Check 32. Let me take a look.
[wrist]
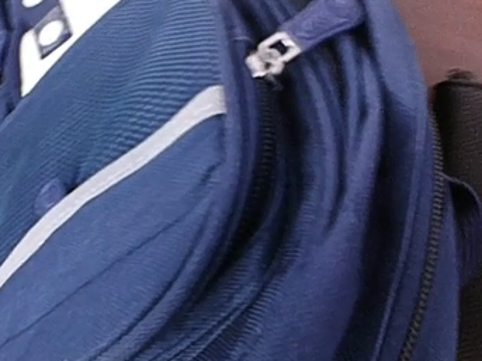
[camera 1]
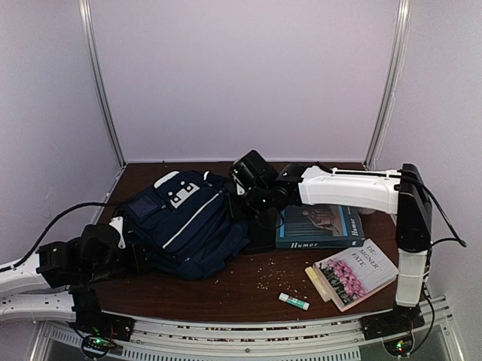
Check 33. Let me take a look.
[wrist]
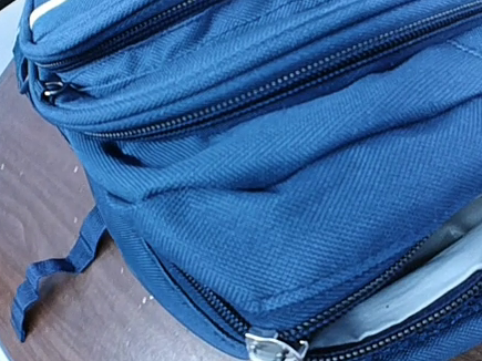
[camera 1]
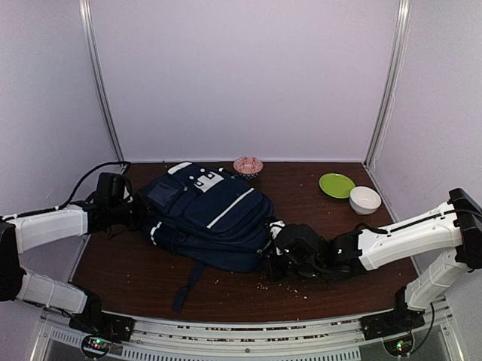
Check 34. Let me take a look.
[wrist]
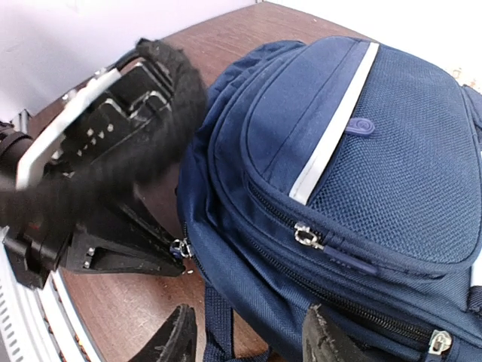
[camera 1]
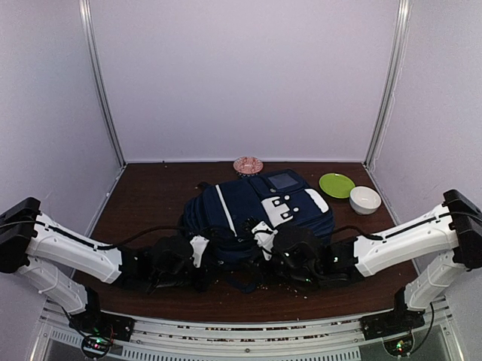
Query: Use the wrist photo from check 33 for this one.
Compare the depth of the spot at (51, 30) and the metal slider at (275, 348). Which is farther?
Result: spot at (51, 30)
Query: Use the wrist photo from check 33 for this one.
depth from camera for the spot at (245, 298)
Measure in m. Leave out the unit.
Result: 0.087
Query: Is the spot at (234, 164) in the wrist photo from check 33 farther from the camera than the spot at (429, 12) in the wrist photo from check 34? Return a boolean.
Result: false
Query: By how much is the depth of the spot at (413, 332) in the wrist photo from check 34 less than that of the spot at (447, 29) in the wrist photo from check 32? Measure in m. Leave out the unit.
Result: 0.157
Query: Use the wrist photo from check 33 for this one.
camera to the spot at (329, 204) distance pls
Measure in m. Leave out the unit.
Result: 0.089
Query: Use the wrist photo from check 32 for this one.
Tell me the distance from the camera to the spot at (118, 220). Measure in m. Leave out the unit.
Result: 0.146
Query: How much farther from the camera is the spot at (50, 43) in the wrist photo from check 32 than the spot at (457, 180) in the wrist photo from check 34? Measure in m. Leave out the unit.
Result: 0.121
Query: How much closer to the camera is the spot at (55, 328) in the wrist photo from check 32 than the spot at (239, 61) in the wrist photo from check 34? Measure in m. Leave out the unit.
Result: 0.085
